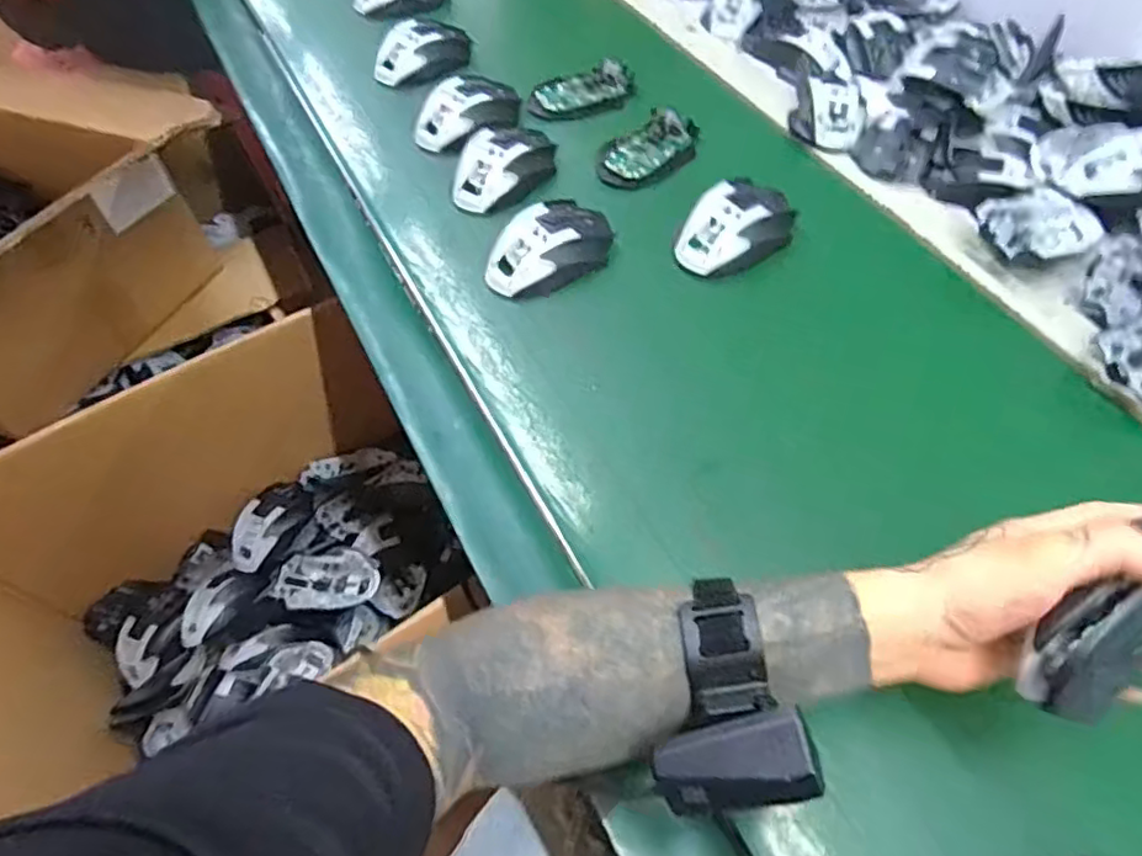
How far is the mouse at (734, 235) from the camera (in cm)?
61.5
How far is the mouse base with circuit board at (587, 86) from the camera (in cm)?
75.6
